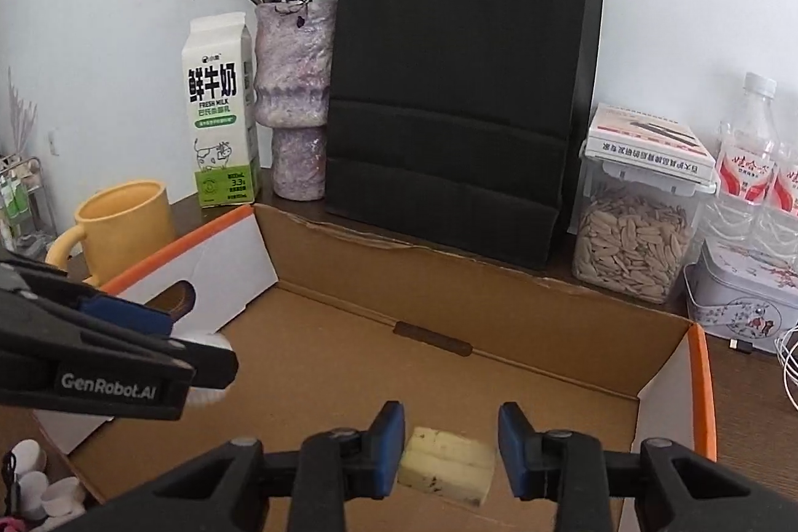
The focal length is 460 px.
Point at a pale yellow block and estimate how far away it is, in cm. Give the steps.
Position in the image: (447, 467)
Edges: (439, 496), (458, 434)
Apparent size = √((458 - 439)² + (496 - 434)²) = 65 px
Real size ≈ 2.0 cm
Distance = focal length × real size / apparent size = 460 × 2.0 / 65 = 14.2 cm
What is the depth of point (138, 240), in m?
0.320
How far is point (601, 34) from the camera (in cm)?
38.7
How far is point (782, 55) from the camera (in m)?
0.312
